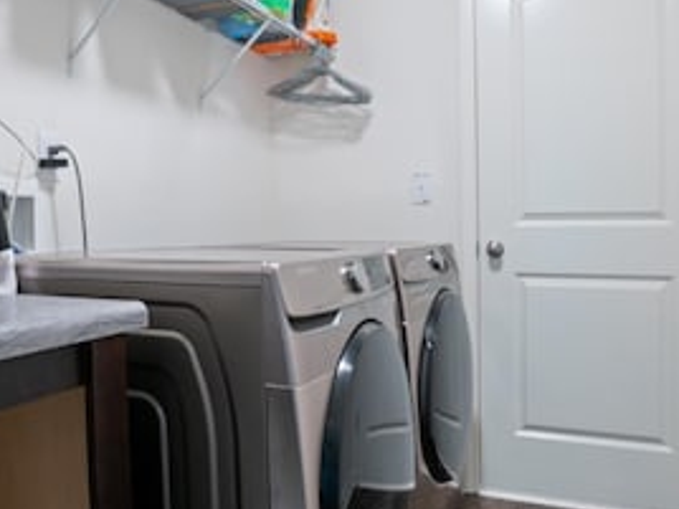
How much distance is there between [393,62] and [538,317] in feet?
3.60

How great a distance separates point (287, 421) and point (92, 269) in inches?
17.7

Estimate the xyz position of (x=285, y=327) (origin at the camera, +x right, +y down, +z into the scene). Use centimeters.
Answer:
(-9, 11, 95)

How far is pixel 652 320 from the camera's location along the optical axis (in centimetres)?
224

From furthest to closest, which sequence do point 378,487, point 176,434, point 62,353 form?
point 378,487 > point 176,434 > point 62,353

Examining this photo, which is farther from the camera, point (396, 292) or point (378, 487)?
point (396, 292)

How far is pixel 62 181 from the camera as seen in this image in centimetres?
145

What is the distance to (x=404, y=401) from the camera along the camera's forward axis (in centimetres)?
136

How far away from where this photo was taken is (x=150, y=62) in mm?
1776

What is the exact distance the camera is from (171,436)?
1015mm

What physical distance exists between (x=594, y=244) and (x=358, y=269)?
134 cm

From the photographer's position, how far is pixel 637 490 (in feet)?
7.47

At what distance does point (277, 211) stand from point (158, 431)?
168cm

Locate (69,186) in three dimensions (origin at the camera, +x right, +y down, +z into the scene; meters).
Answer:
(-0.66, -0.17, 1.47)

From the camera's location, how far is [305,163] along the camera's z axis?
259 cm

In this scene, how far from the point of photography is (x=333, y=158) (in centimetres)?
255

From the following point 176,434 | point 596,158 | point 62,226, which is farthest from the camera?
point 596,158

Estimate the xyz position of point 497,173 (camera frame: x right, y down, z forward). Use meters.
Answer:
(0.57, -0.30, 2.36)

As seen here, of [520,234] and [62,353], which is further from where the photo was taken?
[520,234]

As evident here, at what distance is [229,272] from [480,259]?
5.18ft

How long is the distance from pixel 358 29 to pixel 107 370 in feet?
6.69

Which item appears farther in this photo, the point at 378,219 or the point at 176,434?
the point at 378,219

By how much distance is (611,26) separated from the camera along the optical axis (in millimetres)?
2213
